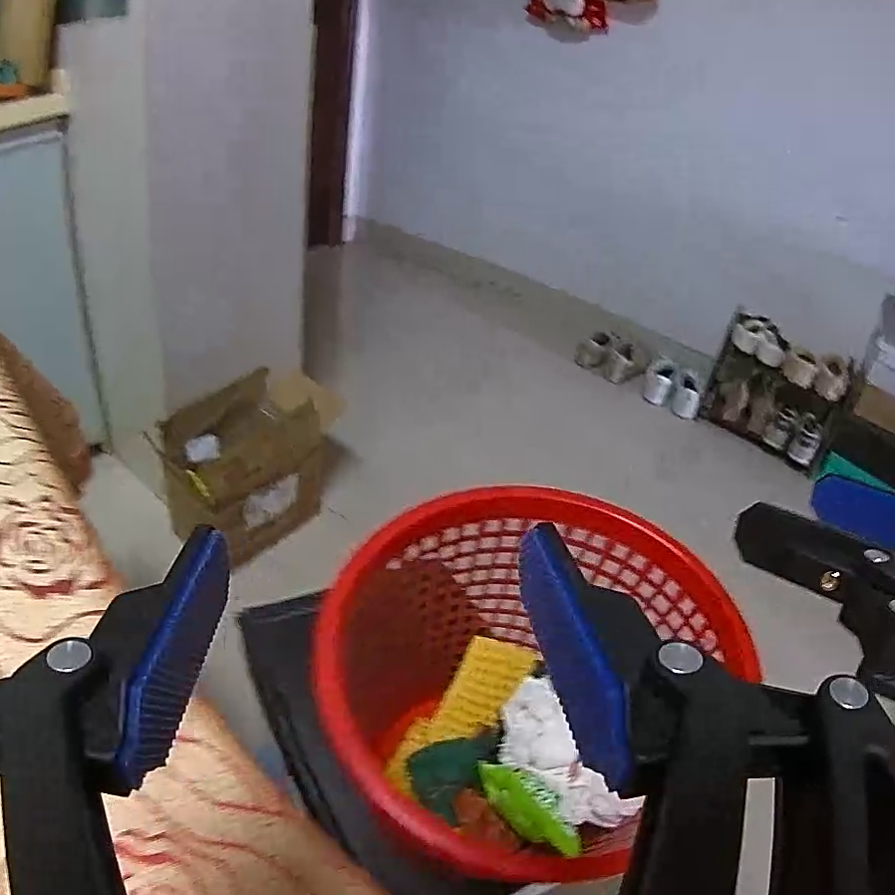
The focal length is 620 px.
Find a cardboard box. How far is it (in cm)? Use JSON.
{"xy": [261, 487], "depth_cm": 102.6}
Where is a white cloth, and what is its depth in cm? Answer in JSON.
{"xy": [538, 739], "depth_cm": 26.0}
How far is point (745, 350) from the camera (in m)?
1.411
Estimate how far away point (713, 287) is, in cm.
160.6
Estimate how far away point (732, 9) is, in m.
1.217
